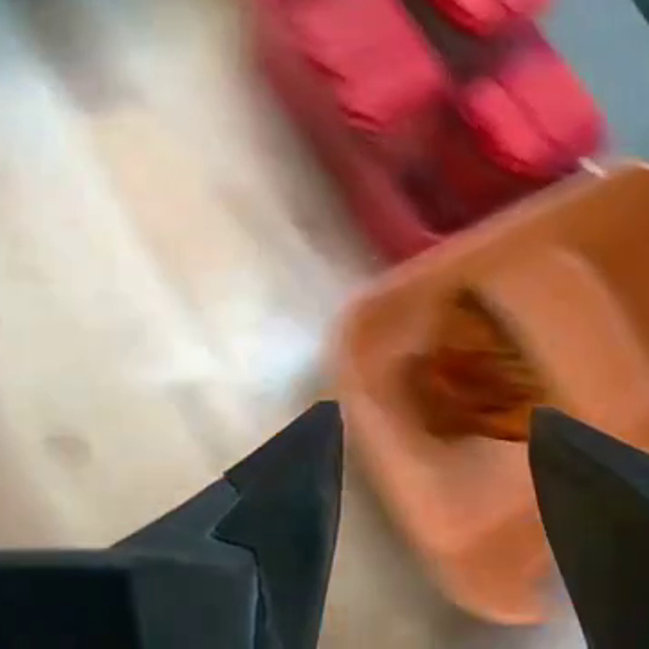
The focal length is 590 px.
<question>Sliding the thin brown packet near (471, 383) straight sideways out of the frame, which way is the longer trip, right or left?
A: left B: right</question>
<answer>A</answer>
<question>Would cropping away the right half of the photo leave the part of the orange tray near (575, 343) in it?
A: no B: yes</question>
<answer>A</answer>
